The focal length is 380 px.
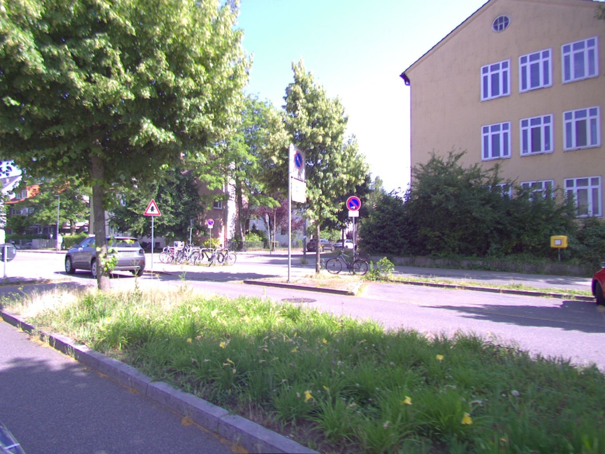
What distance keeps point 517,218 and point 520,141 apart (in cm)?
781

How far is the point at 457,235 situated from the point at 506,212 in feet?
7.45

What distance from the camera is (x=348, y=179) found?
508 inches

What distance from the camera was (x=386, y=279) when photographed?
14.8m

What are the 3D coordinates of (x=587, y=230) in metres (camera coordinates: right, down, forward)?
(14.67, 0.15, 20.39)

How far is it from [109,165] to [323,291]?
6468 mm

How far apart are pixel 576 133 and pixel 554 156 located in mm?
1437

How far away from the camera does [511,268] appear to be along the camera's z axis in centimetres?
1666

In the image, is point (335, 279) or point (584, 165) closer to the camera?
point (335, 279)

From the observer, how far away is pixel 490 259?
17.3m

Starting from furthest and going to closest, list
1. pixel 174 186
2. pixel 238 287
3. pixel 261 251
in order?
pixel 261 251, pixel 238 287, pixel 174 186

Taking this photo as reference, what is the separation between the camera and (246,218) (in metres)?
39.7

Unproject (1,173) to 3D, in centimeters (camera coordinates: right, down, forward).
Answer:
(-541, -94, 648)

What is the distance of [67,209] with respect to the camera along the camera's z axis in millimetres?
52192

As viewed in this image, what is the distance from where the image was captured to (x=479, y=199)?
17.1 metres

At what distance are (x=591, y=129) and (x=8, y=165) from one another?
24.9 meters

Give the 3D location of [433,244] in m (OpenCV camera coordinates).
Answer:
(6.35, 0.81, 18.81)

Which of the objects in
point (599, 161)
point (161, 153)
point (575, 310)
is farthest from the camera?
point (599, 161)

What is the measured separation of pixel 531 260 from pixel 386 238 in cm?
659

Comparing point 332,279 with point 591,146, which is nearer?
point 332,279

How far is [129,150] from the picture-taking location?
27.7 ft

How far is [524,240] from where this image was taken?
16674 millimetres

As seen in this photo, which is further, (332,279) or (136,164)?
(332,279)
